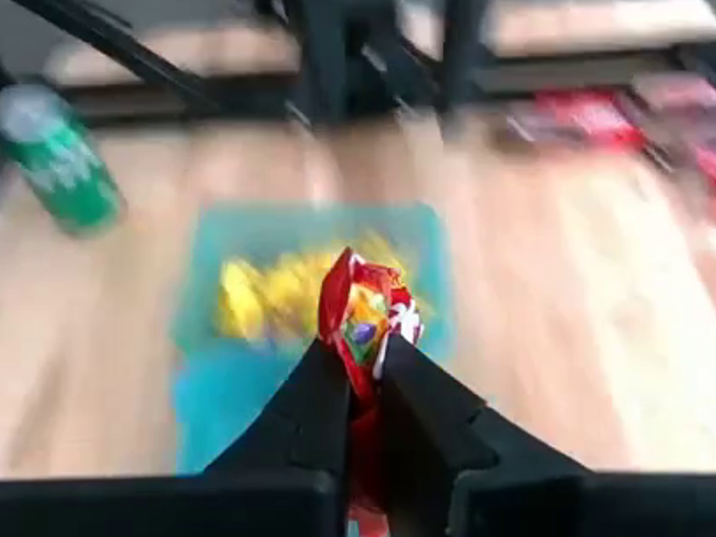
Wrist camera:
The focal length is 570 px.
1. Give me the depth of the spot at pixel <664, 155>.
[A] 528 mm
[B] 976 mm
[A]
2. Which object lies further away from the lens, the spot at pixel <630, 411> or the spot at pixel <141, 198>?
[A] the spot at pixel <630, 411>
[B] the spot at pixel <141, 198>
[B]
3. Taking the spot at pixel <430, 411> as the reference, how far behind it is the spot at pixel <173, 224> in depth?
[A] 648 mm
[B] 437 mm
[B]
4. How far is it from the spot at pixel <664, 155> over to the spot at pixel <630, 411>?
[A] 123 mm
[B] 249 mm
[B]
5. Answer this for the image: the spot at pixel <284, 226> closer to the camera than the spot at pixel <484, 444>?
[A] Yes
[B] No
[B]
6. I need the actual distance from the spot at pixel <430, 411> to the spot at pixel <484, 444>, not the on-screen one.
10 mm
